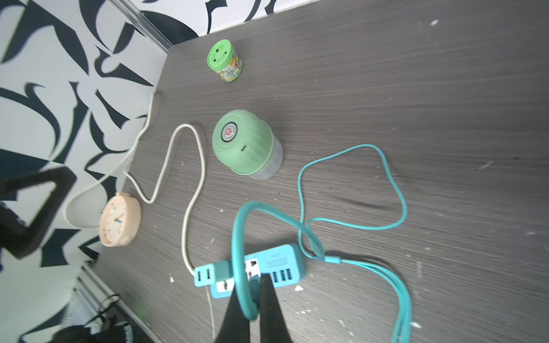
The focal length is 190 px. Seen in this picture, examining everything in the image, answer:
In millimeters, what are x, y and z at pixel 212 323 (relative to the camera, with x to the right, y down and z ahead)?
(-90, 247, 338)

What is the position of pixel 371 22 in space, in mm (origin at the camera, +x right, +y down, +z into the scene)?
(187, -246, 335)

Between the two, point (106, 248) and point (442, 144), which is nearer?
point (442, 144)

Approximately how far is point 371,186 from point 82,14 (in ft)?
2.613

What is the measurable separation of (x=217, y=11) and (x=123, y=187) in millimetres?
548

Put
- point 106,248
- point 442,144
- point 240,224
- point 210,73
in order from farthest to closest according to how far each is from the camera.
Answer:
point 106,248
point 210,73
point 442,144
point 240,224

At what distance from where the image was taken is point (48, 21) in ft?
1.536

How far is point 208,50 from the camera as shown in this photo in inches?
21.93

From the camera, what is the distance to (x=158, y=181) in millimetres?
502

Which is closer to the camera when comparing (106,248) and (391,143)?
(391,143)

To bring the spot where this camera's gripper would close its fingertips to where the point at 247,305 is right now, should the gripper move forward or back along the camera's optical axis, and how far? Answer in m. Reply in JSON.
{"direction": "back", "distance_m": 0.022}

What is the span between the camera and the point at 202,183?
1.410ft

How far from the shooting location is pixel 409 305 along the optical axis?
220 mm

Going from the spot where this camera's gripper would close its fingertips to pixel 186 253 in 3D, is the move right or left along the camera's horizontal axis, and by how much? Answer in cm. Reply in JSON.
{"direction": "left", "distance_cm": 16.5}

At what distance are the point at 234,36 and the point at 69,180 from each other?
1.616 ft

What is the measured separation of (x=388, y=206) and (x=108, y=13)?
2.719ft

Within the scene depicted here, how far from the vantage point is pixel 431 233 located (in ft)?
0.751

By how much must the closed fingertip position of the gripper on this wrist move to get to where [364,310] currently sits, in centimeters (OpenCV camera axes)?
(12.6, 11.1, 14.7)

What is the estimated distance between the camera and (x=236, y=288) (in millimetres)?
78

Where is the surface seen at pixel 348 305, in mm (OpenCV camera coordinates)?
(111, 161, 251)

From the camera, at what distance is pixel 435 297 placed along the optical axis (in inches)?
8.45

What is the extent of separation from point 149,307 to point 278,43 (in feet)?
2.005

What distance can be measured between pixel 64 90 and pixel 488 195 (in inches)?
34.09

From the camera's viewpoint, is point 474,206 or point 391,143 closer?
point 474,206

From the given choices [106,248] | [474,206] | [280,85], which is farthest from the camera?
[106,248]

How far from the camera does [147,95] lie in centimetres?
67.2

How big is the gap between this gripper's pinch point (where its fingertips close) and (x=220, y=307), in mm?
308
